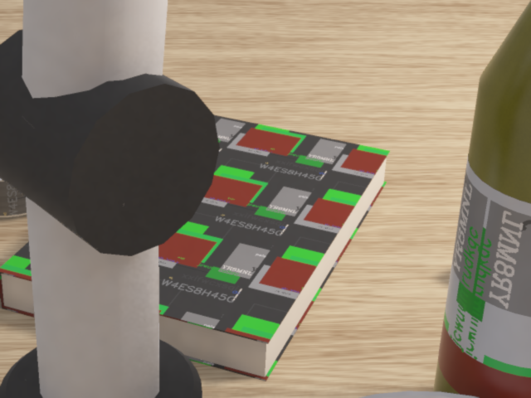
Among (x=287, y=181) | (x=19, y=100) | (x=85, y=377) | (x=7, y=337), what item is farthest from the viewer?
(x=287, y=181)

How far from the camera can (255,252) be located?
0.646 meters

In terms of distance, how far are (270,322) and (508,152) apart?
185 mm

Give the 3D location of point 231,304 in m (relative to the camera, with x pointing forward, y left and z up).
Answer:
(0.599, 0.019, -0.057)

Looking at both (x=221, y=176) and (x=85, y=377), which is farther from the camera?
(x=221, y=176)

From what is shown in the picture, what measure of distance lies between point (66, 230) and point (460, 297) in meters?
0.179

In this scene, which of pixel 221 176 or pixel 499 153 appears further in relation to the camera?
pixel 221 176

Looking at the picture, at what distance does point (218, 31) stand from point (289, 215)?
0.375 metres

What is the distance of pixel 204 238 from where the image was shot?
25.85 inches

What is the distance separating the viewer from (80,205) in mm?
417

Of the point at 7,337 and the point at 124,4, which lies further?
the point at 7,337

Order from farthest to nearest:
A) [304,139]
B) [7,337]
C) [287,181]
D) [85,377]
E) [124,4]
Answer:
1. [304,139]
2. [287,181]
3. [7,337]
4. [85,377]
5. [124,4]

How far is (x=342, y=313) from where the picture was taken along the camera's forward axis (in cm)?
64.1

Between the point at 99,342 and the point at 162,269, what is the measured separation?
0.495 ft

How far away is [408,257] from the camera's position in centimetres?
69.5

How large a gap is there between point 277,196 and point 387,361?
147 millimetres

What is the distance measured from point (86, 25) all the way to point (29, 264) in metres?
0.247

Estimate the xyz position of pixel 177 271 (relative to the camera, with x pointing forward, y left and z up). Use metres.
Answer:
(0.625, 0.050, -0.041)

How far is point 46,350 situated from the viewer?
19.26 inches

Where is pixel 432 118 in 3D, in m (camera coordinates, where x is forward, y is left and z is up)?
(0.874, -0.131, 0.063)

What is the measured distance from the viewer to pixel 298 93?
0.904m

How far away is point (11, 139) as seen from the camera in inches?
17.16

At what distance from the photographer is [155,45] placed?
42.9 cm
